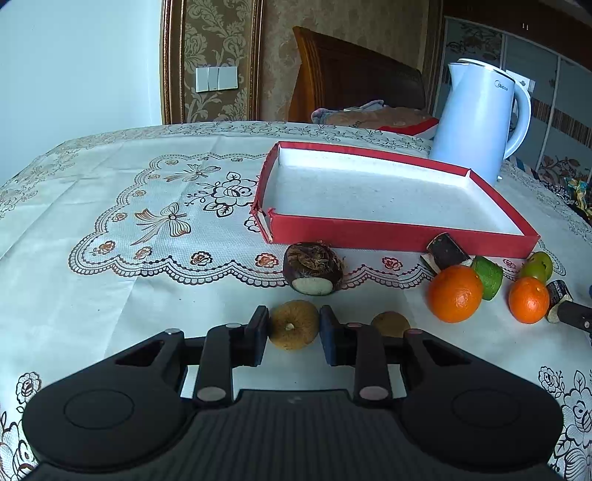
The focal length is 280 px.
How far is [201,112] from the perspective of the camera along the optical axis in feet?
2.806

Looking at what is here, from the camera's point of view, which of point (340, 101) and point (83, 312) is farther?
point (340, 101)

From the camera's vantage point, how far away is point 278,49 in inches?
39.00

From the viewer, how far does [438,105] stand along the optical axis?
116.35 inches

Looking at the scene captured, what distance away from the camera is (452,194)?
0.358 meters

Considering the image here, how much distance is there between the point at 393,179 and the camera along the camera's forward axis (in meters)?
0.370

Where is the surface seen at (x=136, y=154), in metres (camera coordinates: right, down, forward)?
(-0.272, -0.161, 0.410)

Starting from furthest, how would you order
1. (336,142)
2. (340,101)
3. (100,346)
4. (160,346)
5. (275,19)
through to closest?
1. (340,101)
2. (275,19)
3. (336,142)
4. (100,346)
5. (160,346)

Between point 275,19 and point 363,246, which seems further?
point 275,19

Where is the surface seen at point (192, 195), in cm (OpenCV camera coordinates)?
(-11.3, -5.7, 29.5)

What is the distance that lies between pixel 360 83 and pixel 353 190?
1375 mm

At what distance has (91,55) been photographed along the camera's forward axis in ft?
1.691

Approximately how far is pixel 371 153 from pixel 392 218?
0.130m

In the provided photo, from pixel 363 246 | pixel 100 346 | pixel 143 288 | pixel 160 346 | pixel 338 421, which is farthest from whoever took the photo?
pixel 363 246

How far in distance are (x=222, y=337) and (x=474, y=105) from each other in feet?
1.673

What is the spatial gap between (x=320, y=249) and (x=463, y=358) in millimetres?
138

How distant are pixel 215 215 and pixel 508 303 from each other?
0.961 ft

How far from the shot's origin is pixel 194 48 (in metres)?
0.700

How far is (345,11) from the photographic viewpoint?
1.127m

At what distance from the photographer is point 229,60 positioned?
32.30 inches

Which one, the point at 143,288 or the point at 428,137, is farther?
the point at 428,137

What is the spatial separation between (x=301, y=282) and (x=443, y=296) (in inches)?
3.84

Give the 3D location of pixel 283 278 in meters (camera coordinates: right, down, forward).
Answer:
(-0.007, 0.024, 0.204)
